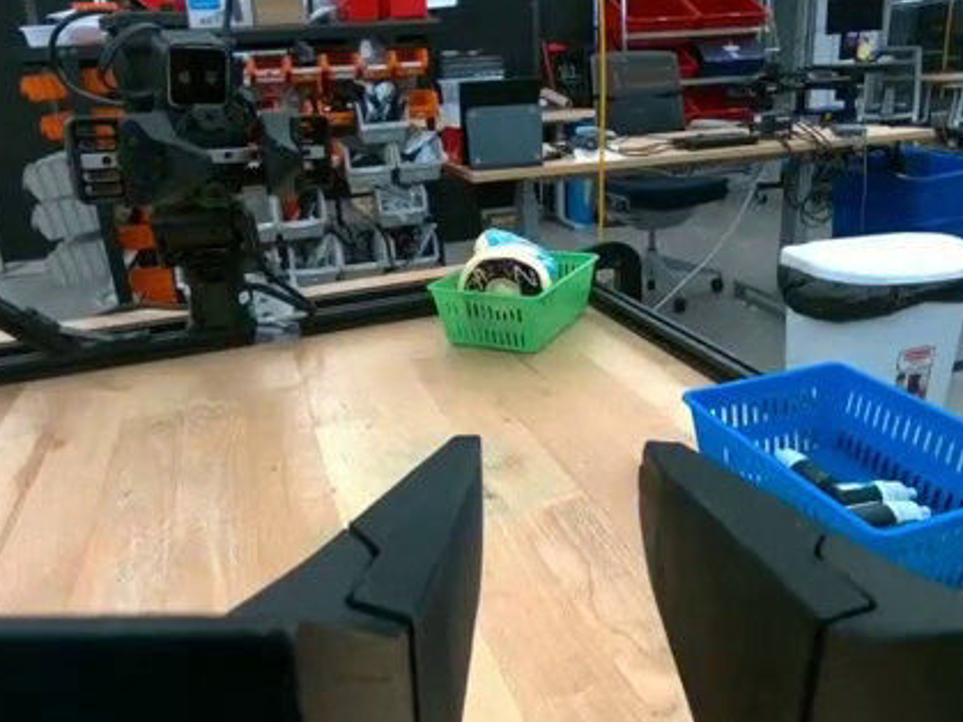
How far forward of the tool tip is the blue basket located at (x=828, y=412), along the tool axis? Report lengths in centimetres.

31.0 centimetres

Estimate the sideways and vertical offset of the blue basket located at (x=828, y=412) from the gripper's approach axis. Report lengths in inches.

Right by 7.7 inches, then down by 5.7 inches

